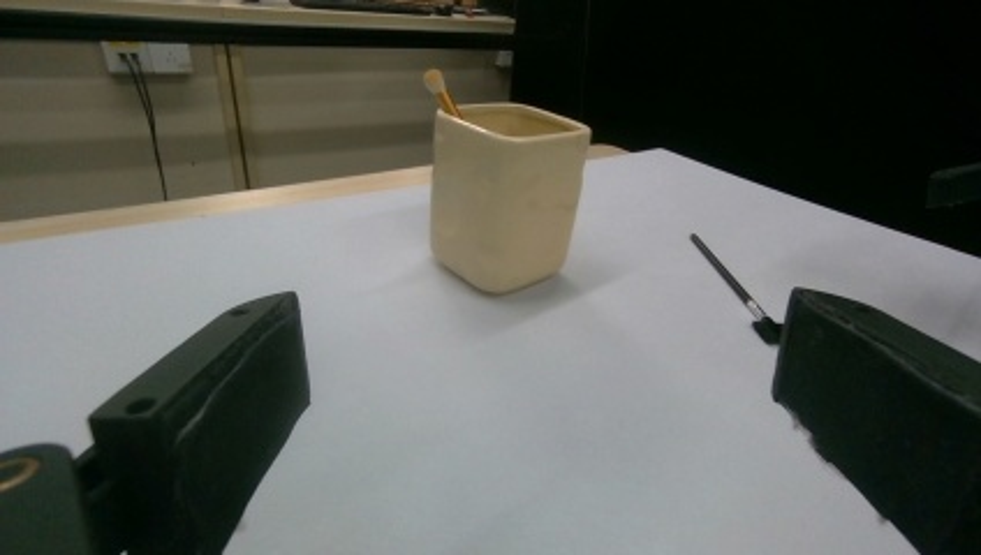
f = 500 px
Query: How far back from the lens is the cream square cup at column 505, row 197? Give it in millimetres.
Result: 300 mm
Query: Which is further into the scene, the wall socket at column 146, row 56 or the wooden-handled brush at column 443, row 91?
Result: the wall socket
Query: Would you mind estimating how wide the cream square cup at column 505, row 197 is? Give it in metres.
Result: 0.099 m
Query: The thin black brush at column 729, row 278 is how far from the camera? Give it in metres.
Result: 0.397 m
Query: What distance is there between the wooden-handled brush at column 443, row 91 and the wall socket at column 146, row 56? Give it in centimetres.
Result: 118.6 cm
